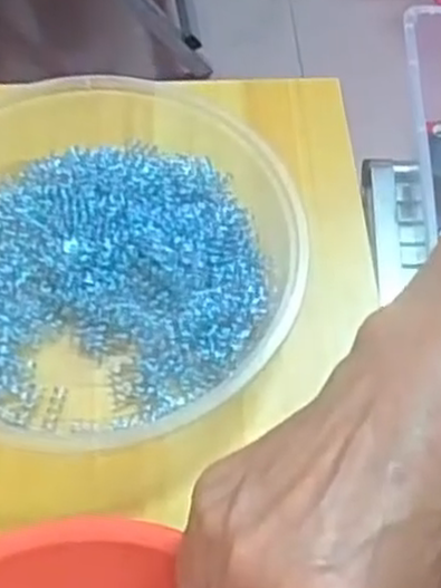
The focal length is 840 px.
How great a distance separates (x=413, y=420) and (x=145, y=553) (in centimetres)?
12.3

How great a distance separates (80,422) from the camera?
37.0 cm

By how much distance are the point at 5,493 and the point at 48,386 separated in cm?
4.7

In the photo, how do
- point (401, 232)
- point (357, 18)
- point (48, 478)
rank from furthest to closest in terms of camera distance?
1. point (357, 18)
2. point (401, 232)
3. point (48, 478)

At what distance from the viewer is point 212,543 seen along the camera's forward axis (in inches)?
10.61

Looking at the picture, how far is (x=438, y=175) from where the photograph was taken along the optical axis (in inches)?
30.85

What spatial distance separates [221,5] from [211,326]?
94.0cm

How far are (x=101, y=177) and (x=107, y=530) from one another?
0.172 metres

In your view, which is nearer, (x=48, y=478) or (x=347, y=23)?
(x=48, y=478)

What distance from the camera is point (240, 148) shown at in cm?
40.0

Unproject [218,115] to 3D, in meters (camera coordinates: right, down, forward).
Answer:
(-0.001, -0.087, 0.404)

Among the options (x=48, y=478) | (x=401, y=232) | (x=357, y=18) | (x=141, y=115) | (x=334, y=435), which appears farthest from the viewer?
(x=357, y=18)

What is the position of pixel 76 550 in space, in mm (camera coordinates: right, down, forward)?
(-53, 95, 325)

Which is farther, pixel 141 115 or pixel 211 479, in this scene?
pixel 141 115

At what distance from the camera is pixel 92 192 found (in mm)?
413

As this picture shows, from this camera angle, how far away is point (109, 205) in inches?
16.00

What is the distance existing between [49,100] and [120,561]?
222mm

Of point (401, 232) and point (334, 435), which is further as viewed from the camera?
point (401, 232)

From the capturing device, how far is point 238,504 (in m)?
0.269

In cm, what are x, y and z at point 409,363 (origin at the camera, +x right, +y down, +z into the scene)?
(6.2, 2.3, 27.2)

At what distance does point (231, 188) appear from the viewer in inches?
16.36

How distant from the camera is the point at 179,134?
42.0 cm

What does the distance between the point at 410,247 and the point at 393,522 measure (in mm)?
572
